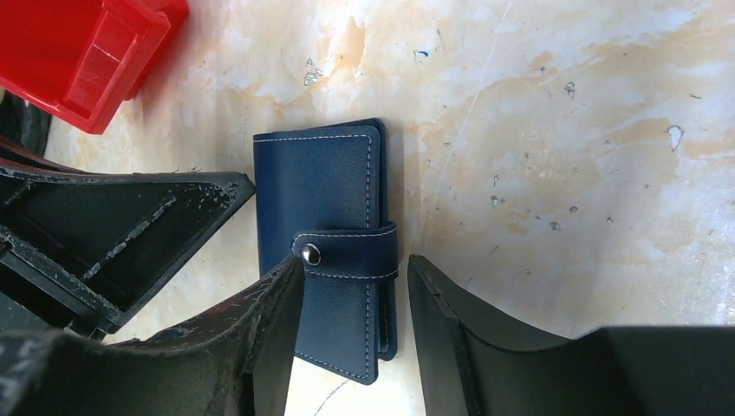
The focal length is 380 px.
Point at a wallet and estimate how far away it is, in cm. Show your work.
Location: (325, 224)
Endpoints: (322, 127), (334, 372)
Apparent size = sqrt((334 - 322)^2 + (372 - 127)^2) = 245 px
Physical size: about 10.7 cm
Distance = focal length * physical size / apparent size = 380 * 10.7 / 245 = 16.6 cm
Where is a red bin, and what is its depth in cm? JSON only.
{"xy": [93, 41], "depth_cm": 20.7}
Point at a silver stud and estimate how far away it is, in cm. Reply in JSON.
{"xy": [309, 251], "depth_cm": 15.7}
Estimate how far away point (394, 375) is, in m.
0.167
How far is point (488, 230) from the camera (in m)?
0.134
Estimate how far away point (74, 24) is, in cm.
26.0
